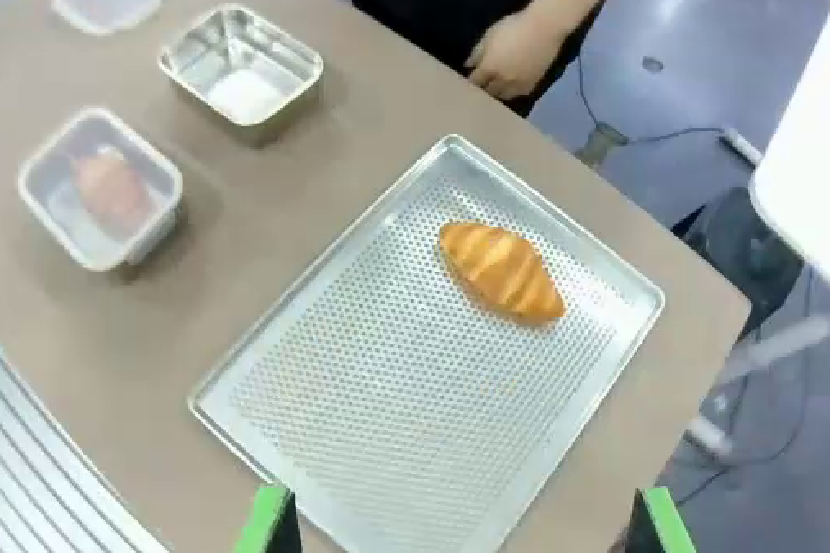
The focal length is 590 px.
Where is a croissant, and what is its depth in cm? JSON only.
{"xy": [500, 269], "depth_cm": 55.9}
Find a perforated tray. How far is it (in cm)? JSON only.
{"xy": [367, 467], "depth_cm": 52.8}
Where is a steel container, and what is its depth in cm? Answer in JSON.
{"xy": [243, 71], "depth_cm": 64.0}
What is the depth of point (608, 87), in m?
1.876
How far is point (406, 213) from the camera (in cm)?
61.1
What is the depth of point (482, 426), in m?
0.558
